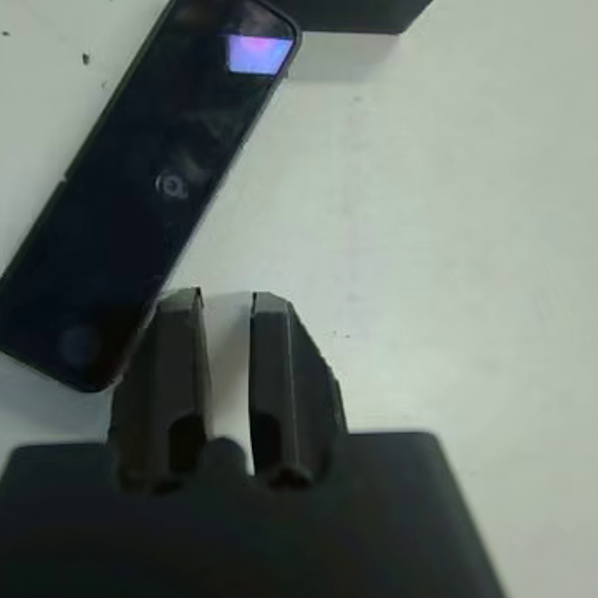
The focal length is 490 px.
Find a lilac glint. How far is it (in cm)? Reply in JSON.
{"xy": [259, 53], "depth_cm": 10.9}
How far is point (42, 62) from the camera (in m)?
0.107
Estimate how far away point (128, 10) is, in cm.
11.1
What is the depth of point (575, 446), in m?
0.135
